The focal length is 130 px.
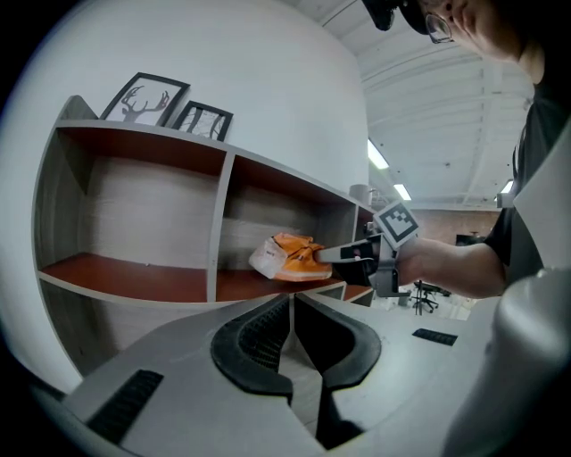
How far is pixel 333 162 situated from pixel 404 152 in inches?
106.35

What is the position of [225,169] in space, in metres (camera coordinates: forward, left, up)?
(0.155, 0.081, 0.076)

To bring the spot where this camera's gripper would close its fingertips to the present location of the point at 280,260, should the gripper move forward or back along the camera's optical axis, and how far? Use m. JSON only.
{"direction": "forward", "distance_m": 0.121}

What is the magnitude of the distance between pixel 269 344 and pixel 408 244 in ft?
0.77

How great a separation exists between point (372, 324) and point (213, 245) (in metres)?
0.17

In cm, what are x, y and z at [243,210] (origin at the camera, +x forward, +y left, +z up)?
(29.9, 10.4, 4.2)

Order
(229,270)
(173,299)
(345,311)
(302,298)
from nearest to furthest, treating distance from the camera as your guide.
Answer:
1. (345,311)
2. (302,298)
3. (173,299)
4. (229,270)

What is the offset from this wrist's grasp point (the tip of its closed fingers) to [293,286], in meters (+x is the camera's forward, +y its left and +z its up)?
(0.148, -0.001, -0.064)

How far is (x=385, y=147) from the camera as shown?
194.1 cm

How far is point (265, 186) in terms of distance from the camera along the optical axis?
302 millimetres

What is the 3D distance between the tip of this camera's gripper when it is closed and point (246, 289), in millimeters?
140

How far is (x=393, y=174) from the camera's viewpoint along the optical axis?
2.76m

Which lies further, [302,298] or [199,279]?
[199,279]

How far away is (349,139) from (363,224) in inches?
15.33

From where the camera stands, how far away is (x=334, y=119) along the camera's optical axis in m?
0.46

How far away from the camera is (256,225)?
0.32 m

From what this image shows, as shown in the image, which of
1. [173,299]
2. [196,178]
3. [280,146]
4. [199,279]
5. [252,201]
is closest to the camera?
[173,299]

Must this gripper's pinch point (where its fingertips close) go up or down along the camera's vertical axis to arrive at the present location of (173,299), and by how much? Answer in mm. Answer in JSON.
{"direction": "down", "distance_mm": 40}

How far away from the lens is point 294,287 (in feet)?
0.84

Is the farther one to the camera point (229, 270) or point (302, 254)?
point (229, 270)

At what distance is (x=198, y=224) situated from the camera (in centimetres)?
24.6

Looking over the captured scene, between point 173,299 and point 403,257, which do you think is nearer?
point 173,299

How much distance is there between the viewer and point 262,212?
32.7 centimetres

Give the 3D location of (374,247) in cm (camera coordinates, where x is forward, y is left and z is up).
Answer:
(20.2, -14.3, -3.2)

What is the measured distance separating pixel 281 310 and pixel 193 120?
36.3 cm

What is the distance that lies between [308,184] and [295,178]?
0.03 m

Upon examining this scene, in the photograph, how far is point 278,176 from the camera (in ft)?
0.74
